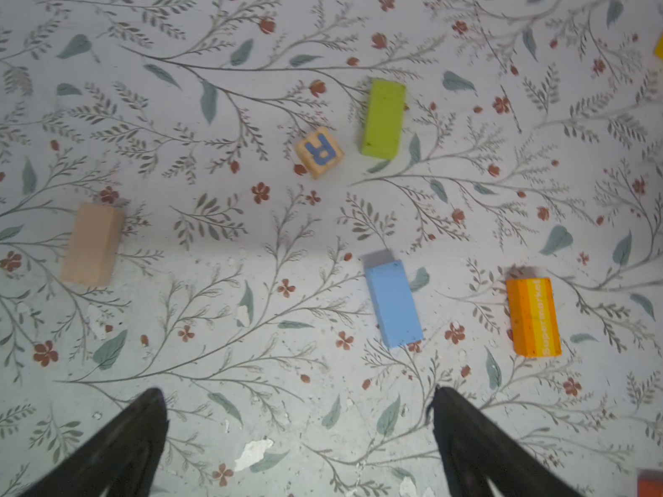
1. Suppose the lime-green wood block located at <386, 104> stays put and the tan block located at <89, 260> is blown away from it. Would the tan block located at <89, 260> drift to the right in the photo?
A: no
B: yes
A
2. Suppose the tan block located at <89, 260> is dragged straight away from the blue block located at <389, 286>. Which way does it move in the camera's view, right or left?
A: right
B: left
B
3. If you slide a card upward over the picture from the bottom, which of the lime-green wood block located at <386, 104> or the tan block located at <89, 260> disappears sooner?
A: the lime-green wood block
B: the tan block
B
